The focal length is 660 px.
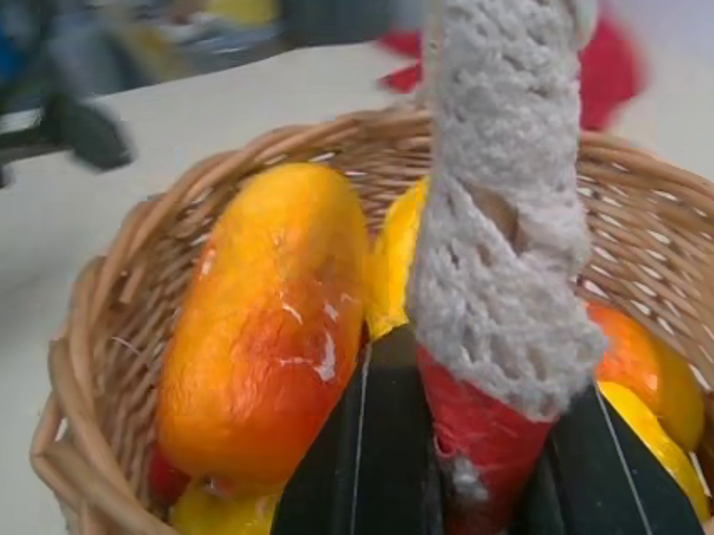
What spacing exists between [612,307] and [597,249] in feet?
0.083

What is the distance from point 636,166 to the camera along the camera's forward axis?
233 millimetres

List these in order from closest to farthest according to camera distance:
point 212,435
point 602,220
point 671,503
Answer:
point 671,503
point 212,435
point 602,220

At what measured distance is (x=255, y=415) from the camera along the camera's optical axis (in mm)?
162

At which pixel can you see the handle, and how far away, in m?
[466, 441], 0.062 m

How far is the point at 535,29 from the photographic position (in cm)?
6.0

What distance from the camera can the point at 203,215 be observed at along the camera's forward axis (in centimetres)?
23.1

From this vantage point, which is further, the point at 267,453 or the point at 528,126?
the point at 267,453

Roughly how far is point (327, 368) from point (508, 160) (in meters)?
0.121

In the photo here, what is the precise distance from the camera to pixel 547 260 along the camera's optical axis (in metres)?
0.060

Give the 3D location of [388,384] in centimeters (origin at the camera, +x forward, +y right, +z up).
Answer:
(7.0, 0.3, -1.2)

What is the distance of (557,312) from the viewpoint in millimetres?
60

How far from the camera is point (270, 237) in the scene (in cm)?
19.4

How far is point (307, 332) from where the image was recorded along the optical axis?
17.6cm

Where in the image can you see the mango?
[257,322]

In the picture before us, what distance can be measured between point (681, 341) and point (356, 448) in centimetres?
19.7

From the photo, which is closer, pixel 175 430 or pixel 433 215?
pixel 433 215

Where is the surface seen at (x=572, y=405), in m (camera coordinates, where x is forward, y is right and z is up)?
(0.068, 0.023, -0.014)
